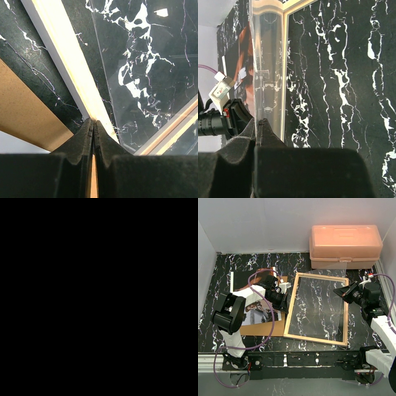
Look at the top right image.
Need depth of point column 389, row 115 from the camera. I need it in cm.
25.0 centimeters

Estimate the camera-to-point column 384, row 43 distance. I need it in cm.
25.4 centimeters

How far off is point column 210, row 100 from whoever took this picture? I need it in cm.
38.2 centimeters

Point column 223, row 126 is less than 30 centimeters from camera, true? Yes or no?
no

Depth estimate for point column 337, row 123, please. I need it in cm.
31.0 centimeters

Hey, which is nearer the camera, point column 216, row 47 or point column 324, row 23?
point column 324, row 23

